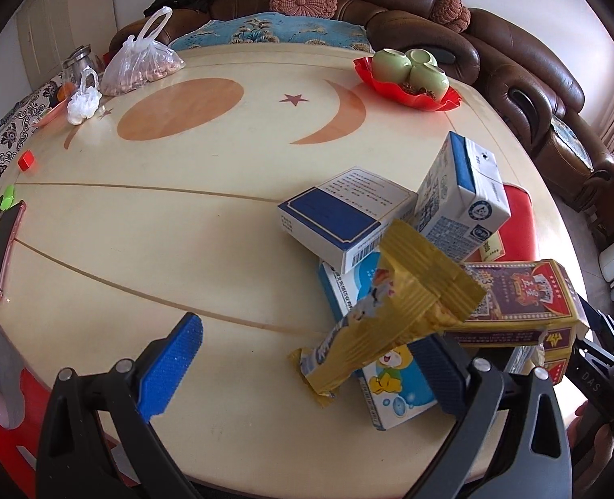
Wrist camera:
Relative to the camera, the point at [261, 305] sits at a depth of 15.6 centimetres.
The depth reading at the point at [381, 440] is 11.5 centimetres.
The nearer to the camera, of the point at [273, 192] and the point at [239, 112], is the point at [273, 192].
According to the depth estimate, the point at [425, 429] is 11.8 centimetres from the camera.
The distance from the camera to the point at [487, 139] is 30.7 centimetres.
